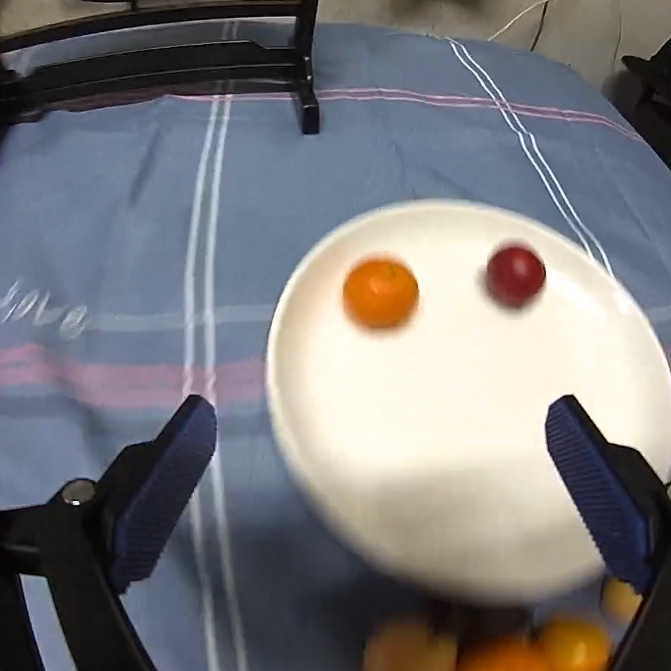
Would a person facing the camera see the orange fruit near (381, 292) to the right of the dark red fruit near (516, 274)? Answer in JSON. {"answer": "yes"}
If x increases rightward in the image, is the image x of the orange fruit near (381, 292) minus the image x of the dark red fruit near (516, 274) negative or positive? Answer in JSON. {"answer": "negative"}
